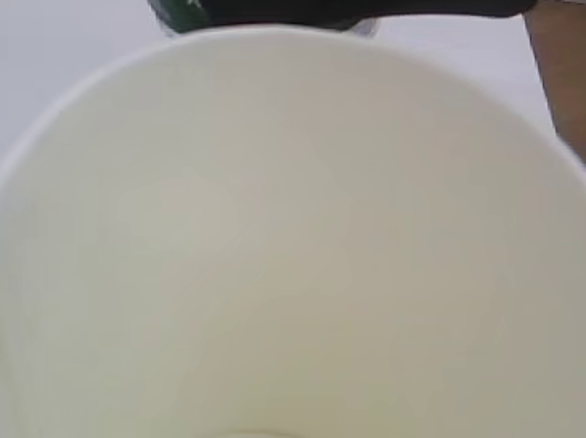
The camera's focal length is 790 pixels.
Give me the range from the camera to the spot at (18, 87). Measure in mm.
Around 367 millimeters.

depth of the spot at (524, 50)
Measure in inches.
Roughly 17 inches.

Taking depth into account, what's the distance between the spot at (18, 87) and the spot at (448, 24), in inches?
I'd say 10 inches.

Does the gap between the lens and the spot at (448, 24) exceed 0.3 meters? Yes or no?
Yes

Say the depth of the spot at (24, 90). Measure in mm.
It's 366 millimeters away.

